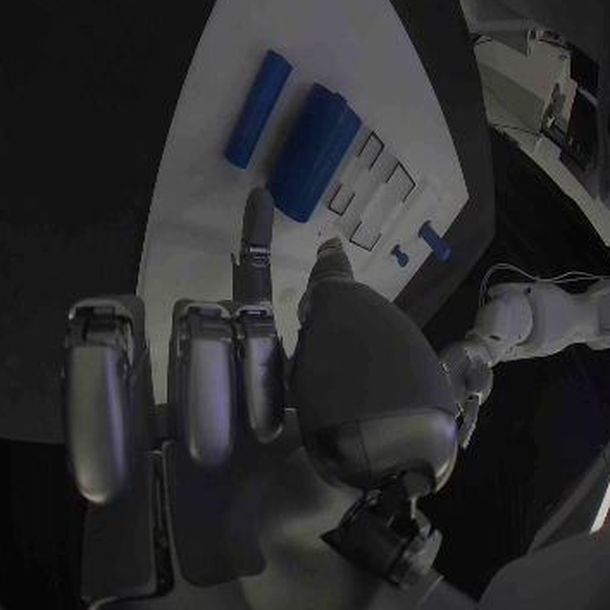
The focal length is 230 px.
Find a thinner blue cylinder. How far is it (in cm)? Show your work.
Position in the image: (273, 73)
Edges: (232, 162), (280, 57)
Size in the image = √((280 - 232)² + (162 - 57)²) = 115 px
True size ≈ 4.8 cm
Distance from the camera = focal length · true size / size in the image = 230 · 4.8 / 115 = 9.6 cm
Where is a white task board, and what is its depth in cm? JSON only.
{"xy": [336, 28], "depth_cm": 9.9}
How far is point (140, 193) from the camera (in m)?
0.113
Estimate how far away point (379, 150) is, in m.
0.154
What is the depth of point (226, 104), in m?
0.105
